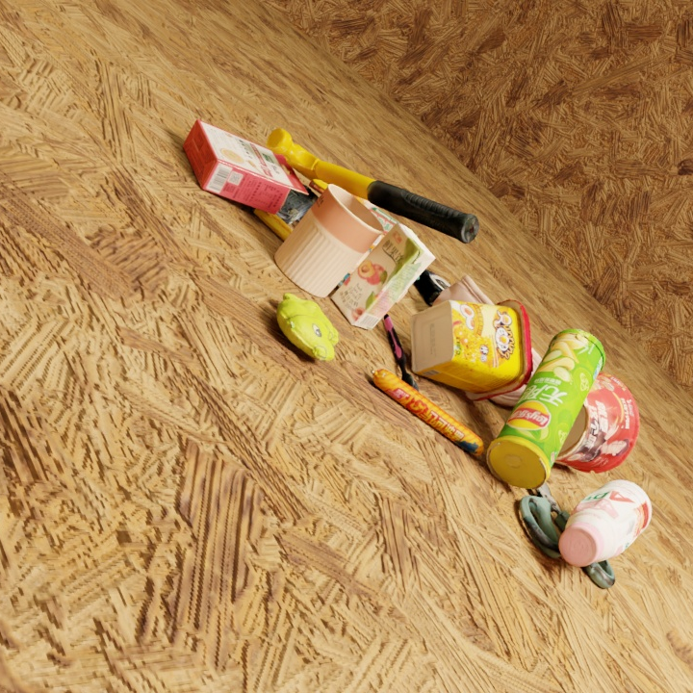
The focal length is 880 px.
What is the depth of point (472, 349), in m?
1.015
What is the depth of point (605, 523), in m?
0.903
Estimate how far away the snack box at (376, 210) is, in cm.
122.0
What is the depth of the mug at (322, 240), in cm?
103.2
